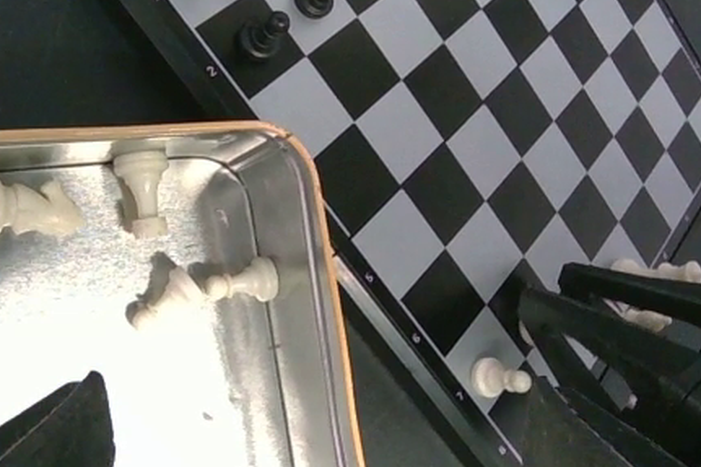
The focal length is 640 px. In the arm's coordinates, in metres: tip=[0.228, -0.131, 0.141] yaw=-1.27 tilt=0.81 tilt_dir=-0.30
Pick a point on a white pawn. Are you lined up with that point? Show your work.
White pawn: at (257, 282)
Where the gripper would land if it went straight down: (119, 367)
Error right in the picture ≈ 0.041 m
Error up in the picture ≈ 0.029 m
Picture right, in the arm's axes = (cos(yaw), sin(yaw)) = (cos(-1.27), sin(-1.27)) = (0.296, -0.955)
Picture up, in the arm's axes = (-sin(yaw), cos(yaw)) = (0.955, 0.296)
Move = error right · picture right + error up · picture up = 0.041 · (0.296, -0.955) + 0.029 · (0.955, 0.296) = (0.040, -0.031) m
New position = tip + move = (0.228, -0.131) + (0.040, -0.031) = (0.268, -0.162) m
Length of the move = √(0.040² + (-0.031)²) = 0.051 m
Lined up (within 0.02 m)? 0.051 ≥ 0.02, so no
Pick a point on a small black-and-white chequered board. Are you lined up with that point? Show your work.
Small black-and-white chequered board: at (503, 108)
Where the gripper would land if it went straight down: (119, 367)
Error right in the picture ≈ 0.161 m
Error up in the picture ≈ 0.111 m
Picture right, in the arm's axes = (cos(yaw), sin(yaw)) = (cos(-1.27), sin(-1.27)) = (0.296, -0.955)
Picture up, in the arm's axes = (-sin(yaw), cos(yaw)) = (0.955, 0.296)
Move = error right · picture right + error up · picture up = 0.161 · (0.296, -0.955) + 0.111 · (0.955, 0.296) = (0.154, -0.121) m
New position = tip + move = (0.228, -0.131) + (0.154, -0.121) = (0.382, -0.252) m
Length of the move = √(0.154² + (-0.121)²) = 0.196 m
Lined up (within 0.02 m)? 0.196 ≥ 0.02, so no
